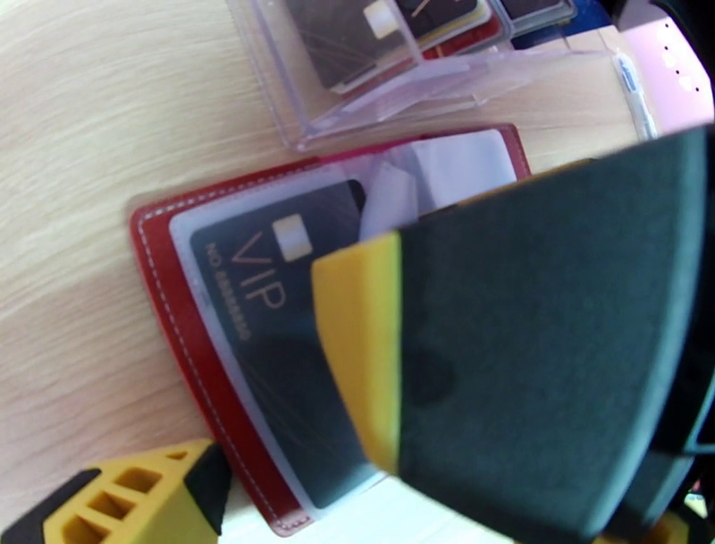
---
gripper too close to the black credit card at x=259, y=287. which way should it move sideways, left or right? right
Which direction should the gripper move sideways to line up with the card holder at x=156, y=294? left
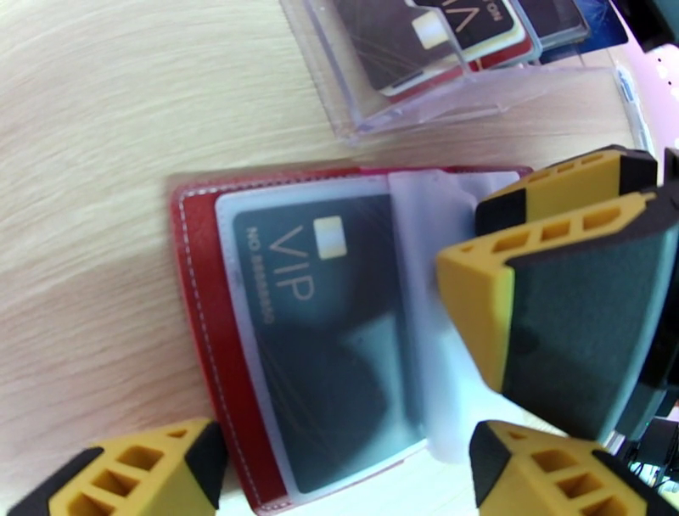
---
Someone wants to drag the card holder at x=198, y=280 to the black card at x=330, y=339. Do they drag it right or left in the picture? right
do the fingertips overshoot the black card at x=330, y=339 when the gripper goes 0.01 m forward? no
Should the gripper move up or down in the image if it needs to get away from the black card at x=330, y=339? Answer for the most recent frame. down
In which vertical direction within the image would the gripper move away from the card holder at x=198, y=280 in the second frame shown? down
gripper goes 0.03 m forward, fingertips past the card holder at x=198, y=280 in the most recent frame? yes
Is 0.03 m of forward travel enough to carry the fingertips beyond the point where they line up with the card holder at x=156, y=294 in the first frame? yes
